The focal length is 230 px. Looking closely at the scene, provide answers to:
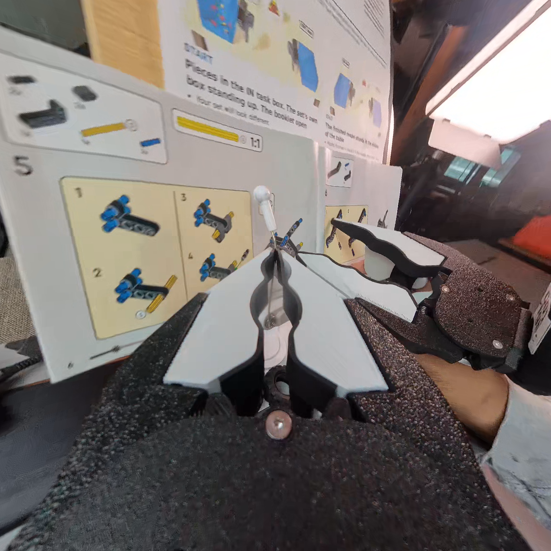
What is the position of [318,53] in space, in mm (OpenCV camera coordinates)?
(34, -178, 185)

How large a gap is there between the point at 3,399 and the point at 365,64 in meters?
0.479

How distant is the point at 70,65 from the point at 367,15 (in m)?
0.272

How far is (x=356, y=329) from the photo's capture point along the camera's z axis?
81 mm

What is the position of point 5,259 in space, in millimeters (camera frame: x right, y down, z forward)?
(-1373, -81, 1178)

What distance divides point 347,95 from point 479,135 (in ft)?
1.577

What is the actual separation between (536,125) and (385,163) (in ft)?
1.410

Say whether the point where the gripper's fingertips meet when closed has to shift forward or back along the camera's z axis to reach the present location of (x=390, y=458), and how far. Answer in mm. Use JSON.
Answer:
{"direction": "back", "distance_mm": 106}

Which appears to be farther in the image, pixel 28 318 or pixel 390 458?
pixel 28 318

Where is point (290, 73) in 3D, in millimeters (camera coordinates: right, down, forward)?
(11, -150, 171)

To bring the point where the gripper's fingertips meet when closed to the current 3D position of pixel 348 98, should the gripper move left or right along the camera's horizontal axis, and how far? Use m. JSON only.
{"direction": "right", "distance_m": 0.069}

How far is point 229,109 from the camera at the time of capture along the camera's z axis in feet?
0.476

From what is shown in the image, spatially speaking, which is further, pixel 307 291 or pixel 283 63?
pixel 283 63

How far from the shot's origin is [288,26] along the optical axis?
163 millimetres

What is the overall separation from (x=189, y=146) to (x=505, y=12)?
2005mm

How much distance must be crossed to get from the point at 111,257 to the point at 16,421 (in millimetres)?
233

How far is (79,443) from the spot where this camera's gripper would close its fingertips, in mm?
122

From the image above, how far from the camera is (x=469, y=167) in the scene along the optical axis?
359.3cm

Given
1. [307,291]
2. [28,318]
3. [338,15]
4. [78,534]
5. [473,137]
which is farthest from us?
[28,318]

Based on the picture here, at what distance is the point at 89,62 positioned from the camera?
9.6 centimetres

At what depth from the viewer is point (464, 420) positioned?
0.616 feet

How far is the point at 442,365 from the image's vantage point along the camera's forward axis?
0.171 m

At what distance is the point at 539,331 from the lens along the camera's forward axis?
0.433 feet

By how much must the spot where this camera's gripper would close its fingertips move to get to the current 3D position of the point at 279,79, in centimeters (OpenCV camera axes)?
(0.3, -12.6, 1.3)

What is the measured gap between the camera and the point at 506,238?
2247 mm

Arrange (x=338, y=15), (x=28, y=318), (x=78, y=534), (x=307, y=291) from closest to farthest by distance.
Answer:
(x=78, y=534)
(x=307, y=291)
(x=338, y=15)
(x=28, y=318)
